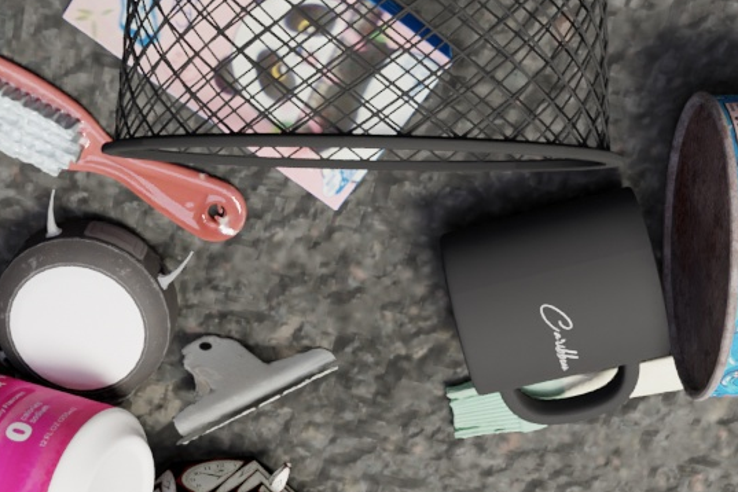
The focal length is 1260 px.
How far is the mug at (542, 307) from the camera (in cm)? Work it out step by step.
Edge pixels: (537, 207), (585, 419)
Physical size ≈ 10.2 cm
Size in the image = √((585 - 537)² + (419 - 207)²) = 217 px
Depth = focal length × physical size / size in the image = 1260 × 10.2 / 217 = 59.2 cm
